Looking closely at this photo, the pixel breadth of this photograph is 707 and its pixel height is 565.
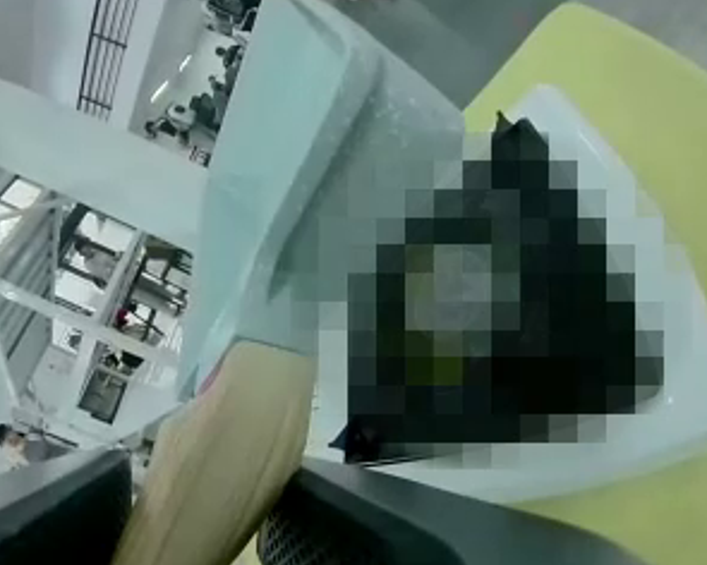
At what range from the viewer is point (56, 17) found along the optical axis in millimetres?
4005

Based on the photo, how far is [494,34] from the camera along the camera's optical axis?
122.8 centimetres

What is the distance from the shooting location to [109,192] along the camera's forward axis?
1.001 metres

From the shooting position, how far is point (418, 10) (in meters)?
1.748

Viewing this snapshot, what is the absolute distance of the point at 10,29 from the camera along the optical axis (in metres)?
3.524

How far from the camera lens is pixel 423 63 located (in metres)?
1.581

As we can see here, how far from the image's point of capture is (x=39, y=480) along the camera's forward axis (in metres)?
0.051

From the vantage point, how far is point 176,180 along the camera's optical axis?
3.687 ft

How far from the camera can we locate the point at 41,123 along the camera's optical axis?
2.767 ft

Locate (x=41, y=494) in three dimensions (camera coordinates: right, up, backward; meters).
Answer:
(-0.057, -0.046, -0.048)
